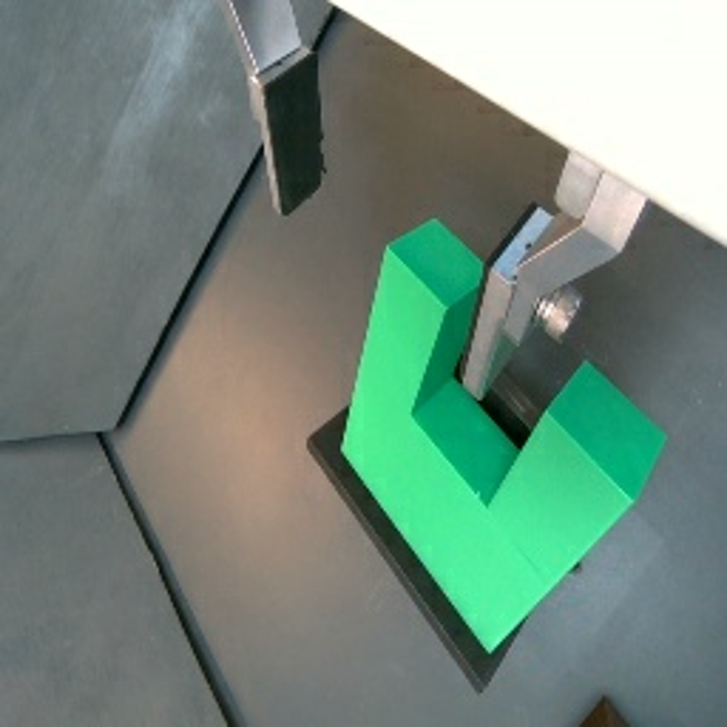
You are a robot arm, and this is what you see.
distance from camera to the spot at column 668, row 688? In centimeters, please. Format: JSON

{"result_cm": 19.0}

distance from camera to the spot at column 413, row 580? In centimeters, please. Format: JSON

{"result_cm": 20.5}

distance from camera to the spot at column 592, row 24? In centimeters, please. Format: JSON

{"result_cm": 5.7}

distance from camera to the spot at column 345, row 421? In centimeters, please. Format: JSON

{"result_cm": 24.5}

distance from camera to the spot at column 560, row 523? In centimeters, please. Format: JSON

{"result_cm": 14.4}

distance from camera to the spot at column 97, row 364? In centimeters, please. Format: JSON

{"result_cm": 33.1}

